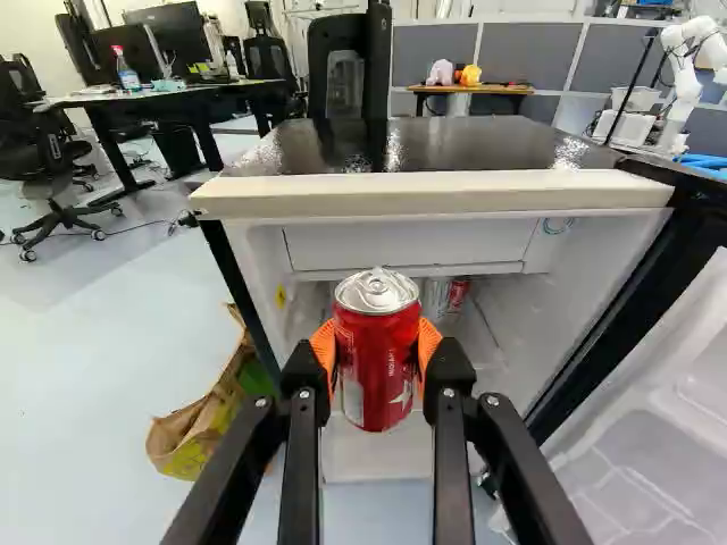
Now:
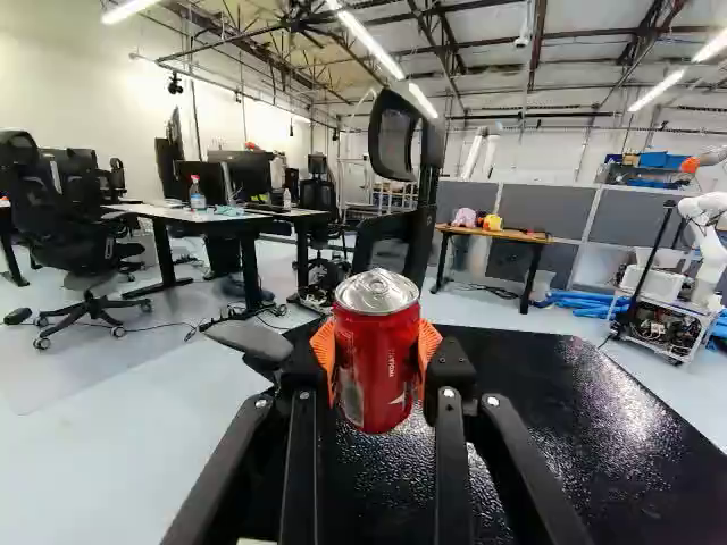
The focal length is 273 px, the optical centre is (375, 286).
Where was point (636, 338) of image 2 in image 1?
hidden
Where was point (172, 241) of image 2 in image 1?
[117, 144]
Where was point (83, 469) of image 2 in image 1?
[115, 337]
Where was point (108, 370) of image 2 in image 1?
[104, 268]
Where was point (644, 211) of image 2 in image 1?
[629, 50]
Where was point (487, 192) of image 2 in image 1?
[466, 36]
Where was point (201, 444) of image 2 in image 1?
[213, 306]
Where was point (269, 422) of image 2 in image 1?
on the gripper
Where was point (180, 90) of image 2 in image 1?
out of view
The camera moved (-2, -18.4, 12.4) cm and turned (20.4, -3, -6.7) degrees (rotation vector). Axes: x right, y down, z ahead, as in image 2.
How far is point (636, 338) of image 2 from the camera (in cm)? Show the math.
In image 1: hidden, so can't triangulate
Depth ≈ 203.1 cm
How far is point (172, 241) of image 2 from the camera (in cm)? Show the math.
In image 1: (117, 144)
Lens distortion: too large to triangulate
Depth ≈ 432.0 cm
